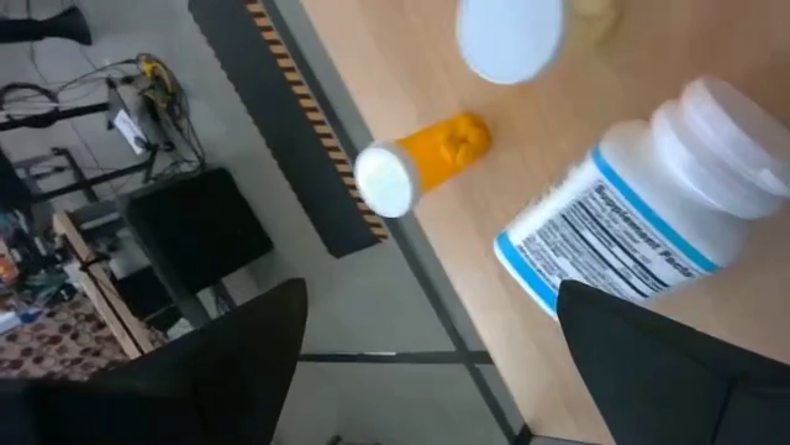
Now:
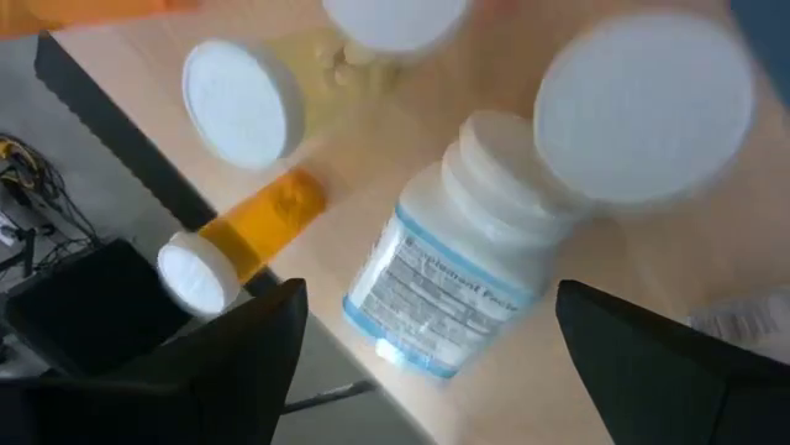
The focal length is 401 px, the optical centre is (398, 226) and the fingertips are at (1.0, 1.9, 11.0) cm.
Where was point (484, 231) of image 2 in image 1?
[689, 190]
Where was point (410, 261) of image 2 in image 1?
[592, 207]
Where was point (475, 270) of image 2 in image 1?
[663, 227]
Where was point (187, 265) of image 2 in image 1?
[384, 166]
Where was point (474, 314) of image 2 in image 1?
[641, 272]
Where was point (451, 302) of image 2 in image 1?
[621, 255]
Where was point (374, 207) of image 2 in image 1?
[540, 160]
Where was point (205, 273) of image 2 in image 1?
[399, 177]
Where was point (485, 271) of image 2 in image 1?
[674, 230]
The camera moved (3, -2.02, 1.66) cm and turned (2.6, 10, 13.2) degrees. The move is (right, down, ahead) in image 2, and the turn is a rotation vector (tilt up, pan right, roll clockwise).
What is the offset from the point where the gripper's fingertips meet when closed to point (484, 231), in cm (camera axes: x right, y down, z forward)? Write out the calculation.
Match in image 1: (689, 190)
Lens distortion: small
Without the rotation = (689, 190) rotated by (-2.6, -10, -13.2) degrees = (581, 160)
Parallax in x = 581 - 484 = 97 px
Pixels from centre = 581 - 398 = 183 px
Depth = (focal length * move right - pixels from centre * move ahead) / parallax = (401 * 3 - 183 * 1.66) / 97 = (1203 - 303.78) / 97 = 899.22 / 97 = 9.3 cm
Right of the camera = (x - centre x) * depth / focal length = (484 - 398) * 9.3 / 401 = 2.0 cm
Down from the camera = (y - centre y) * depth / focal length = (231 - 226) * 9.3 / 401 = 0.1 cm
Offset = (right, down, depth) - fingertips = (2.0, 0.1, 9.3) - (1.0, 1.9, 11.0) = (1.0, -1.8, -1.7) cm
Between the fingers? no
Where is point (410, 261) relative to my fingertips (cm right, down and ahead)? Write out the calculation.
Match in image 1: (592, 207)
Lens distortion: small
Without the rotation = (592, 207) rotated by (-2.6, -10, -13.2) degrees = (505, 193)
Parallax in x = 505 - 410 = 95 px
Pixels from centre = 505 - 398 = 107 px
Depth = (focal length * move right - pixels from centre * move ahead) / parallax = (401 * 3 - 107 * 1.66) / 95 = (1203 - 177.62) / 95 = 1025.38 / 95 = 10.8 cm
Right of the camera = (x - centre x) * depth / focal length = (410 - 398) * 10.8 / 401 = 0.3 cm
Down from the camera = (y - centre y) * depth / focal length = (261 - 226) * 10.8 / 401 = 0.9 cm
Offset = (right, down, depth) - fingertips = (0.3, 0.9, 10.8) - (1.0, 1.9, 11.0) = (-0.7, -1.0, -0.2) cm
Between the fingers? maybe
